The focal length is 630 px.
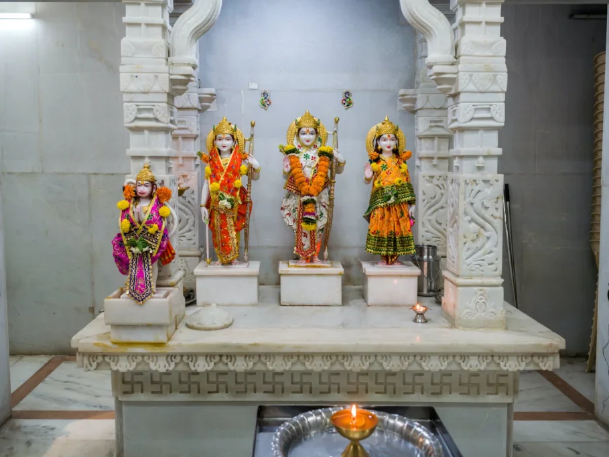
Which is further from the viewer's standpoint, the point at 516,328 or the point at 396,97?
the point at 396,97

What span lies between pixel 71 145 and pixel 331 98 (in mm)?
2619

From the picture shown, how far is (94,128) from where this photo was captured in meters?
6.21

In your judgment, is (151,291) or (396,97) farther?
(396,97)

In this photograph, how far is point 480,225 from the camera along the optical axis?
4.27m

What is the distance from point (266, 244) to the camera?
19.8 ft

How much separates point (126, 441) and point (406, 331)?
203 cm

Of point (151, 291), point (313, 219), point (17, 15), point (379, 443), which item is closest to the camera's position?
point (379, 443)

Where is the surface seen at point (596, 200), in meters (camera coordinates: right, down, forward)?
(2.76, -0.27, 5.93)

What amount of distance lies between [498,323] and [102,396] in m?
3.47

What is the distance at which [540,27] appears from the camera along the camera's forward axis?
20.3 ft

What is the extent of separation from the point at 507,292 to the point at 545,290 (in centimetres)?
39

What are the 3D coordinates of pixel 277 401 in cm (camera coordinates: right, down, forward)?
(-18, 116, 424)

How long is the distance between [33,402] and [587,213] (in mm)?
5519

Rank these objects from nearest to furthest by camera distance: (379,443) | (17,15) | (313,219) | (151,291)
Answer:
1. (379,443)
2. (151,291)
3. (313,219)
4. (17,15)

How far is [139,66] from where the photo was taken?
4301mm

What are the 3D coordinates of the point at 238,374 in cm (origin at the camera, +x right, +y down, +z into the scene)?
(-45, 98, 423)

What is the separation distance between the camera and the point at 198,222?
19.1 feet

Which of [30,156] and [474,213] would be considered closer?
[474,213]

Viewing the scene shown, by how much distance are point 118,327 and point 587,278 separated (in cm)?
470

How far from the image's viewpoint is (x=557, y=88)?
20.4 ft

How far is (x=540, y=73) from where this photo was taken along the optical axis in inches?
244

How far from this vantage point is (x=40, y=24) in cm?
612
